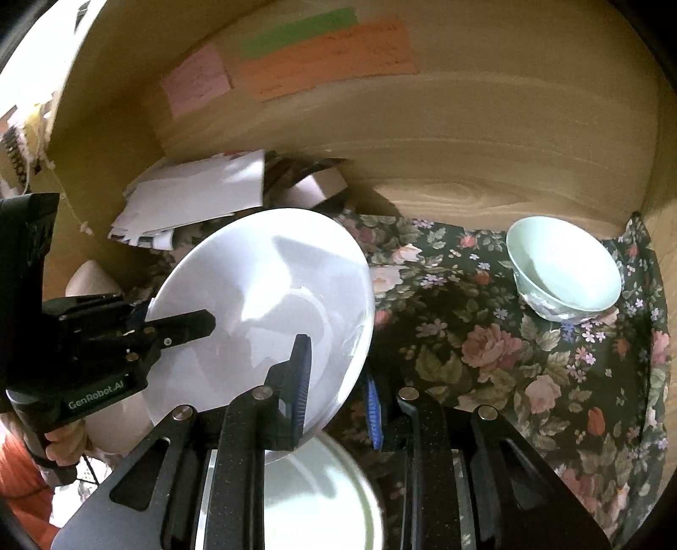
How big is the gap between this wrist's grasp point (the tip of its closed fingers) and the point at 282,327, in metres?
0.048

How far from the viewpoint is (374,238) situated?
0.309 m

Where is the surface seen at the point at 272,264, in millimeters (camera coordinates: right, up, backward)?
(-40, 11, -173)

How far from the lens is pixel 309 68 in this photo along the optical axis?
226mm

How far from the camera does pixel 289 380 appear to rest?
0.086 m

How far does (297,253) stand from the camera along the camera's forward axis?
0.161 meters

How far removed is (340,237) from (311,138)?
0.783ft

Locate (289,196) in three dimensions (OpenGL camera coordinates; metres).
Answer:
(-0.050, 0.098, -0.292)

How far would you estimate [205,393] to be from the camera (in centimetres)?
14.0

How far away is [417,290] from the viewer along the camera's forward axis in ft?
0.869

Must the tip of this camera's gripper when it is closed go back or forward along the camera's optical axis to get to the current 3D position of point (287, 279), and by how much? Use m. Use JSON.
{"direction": "forward", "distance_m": 0.043}

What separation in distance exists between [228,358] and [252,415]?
0.344 ft

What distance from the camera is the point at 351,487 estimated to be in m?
0.126

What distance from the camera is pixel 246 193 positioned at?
25.5cm

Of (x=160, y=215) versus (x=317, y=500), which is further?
(x=160, y=215)

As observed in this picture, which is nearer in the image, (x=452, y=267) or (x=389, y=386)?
(x=389, y=386)

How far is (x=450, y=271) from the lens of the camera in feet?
0.913

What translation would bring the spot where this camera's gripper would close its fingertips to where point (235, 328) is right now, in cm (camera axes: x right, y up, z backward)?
(-6.8, 0.3, -4.3)

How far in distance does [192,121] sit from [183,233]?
227 millimetres

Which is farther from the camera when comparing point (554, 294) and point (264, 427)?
point (554, 294)

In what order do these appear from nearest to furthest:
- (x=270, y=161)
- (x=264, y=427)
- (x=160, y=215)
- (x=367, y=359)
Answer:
(x=264, y=427)
(x=367, y=359)
(x=160, y=215)
(x=270, y=161)

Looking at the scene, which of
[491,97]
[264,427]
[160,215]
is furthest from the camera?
[160,215]

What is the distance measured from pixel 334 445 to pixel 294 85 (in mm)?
362

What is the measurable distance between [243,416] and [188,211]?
25.5 centimetres

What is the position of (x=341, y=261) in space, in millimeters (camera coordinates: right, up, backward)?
(5, 10, -135)

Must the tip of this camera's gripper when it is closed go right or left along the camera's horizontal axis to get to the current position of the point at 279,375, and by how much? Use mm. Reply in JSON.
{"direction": "left", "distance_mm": 20}

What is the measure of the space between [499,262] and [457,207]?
88 mm
